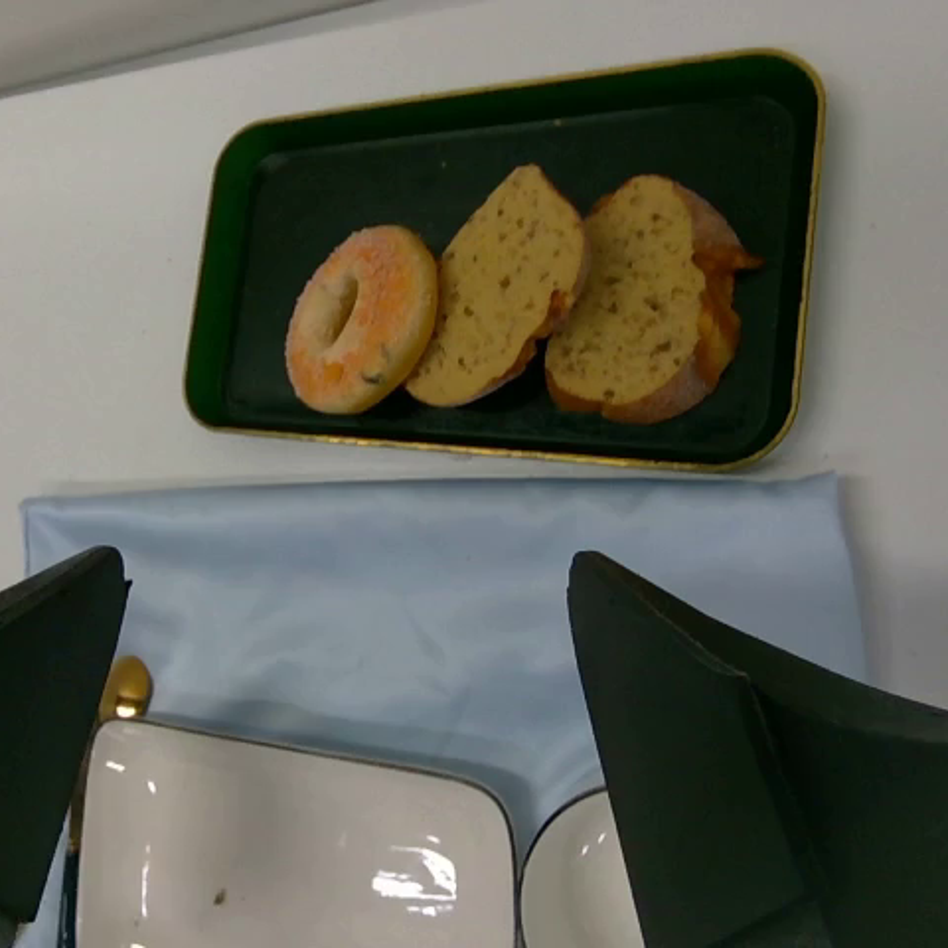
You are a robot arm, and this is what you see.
If the gripper moves 2 cm in the direction it points, is it still short of the plate seen at <222, 840>, or not? (Y/N) Y
How far should you strafe to line up with the plate seen at <222, 840>, in cm? Leave out the unit. Use signs: + is right. -7.5
Find the depth of the dark green tray seen at <731, 127>. Give it in cm. Leave out the unit. 34.6
my fingertips and the bread seen at <516, 265>, less than 11 cm apart? (Y/N) N
Determine the left-right offset of the dark green tray seen at <731, 127> from the fingertips. Give it in cm. Leave out the unit. Positive means right. 16.6
